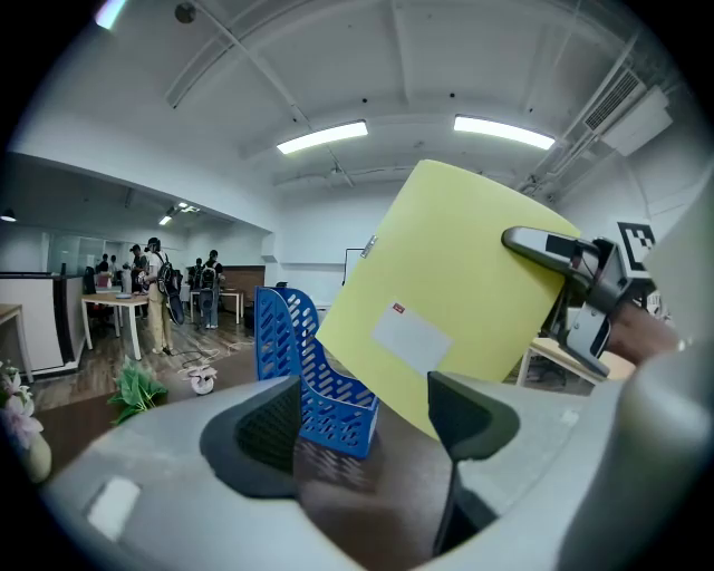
(1) Which is the far one, the point at (261, 170) or the point at (469, 209)?
Solution: point at (261, 170)
(2) Q: distance between the point at (437, 263) and the point at (469, 209), in mm? Roughly is fine.
Solution: 82
(3) What's farther from the viewpoint: the point at (272, 261) or the point at (253, 165)?
Solution: point at (272, 261)
(4) Find the depth of the point at (509, 222). Give it in mm. Roughly is fine.
Solution: 152
(5) I'd like the distance from the camera to the point at (437, 263). Give it in mm. Roughly is fine.
Solution: 187
(6) Distance from camera to the point at (483, 260): does it exceed 220 mm?
Solution: Nope
